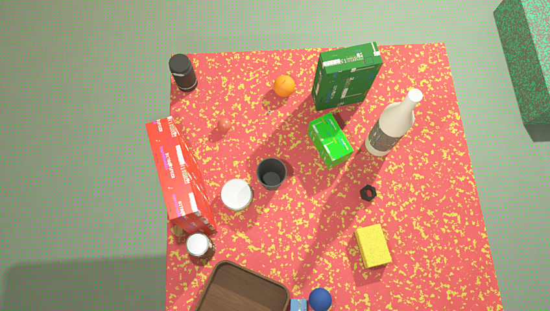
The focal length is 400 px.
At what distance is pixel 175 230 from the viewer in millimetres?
1018

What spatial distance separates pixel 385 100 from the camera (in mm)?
1176

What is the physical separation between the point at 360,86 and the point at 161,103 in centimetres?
131.0

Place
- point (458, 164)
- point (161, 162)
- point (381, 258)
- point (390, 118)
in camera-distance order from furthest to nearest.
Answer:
point (458, 164) > point (381, 258) > point (390, 118) > point (161, 162)

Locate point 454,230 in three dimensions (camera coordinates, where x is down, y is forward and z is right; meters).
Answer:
(0.198, 1.059, 0.475)

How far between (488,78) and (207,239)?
6.253 ft

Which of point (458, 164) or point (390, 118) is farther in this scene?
point (458, 164)

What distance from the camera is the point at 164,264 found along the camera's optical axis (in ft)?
6.02

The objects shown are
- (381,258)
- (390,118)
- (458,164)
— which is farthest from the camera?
(458,164)

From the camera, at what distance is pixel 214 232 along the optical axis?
1.03m

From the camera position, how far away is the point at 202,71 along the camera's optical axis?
119.7 centimetres

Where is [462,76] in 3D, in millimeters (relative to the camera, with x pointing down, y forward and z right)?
(-429, 2161, 1014)

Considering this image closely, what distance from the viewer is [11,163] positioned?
1.97 metres

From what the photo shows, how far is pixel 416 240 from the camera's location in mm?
1050

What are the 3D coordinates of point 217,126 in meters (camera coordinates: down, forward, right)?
(-0.082, 1.114, -0.160)

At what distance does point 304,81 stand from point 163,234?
109.2cm

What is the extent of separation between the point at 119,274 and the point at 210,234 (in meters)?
1.01

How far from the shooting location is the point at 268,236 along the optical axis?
104.7 centimetres

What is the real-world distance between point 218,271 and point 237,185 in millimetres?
222

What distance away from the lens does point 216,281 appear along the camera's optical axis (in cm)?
100.8

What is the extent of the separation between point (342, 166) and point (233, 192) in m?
0.31

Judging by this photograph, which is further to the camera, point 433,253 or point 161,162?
point 433,253
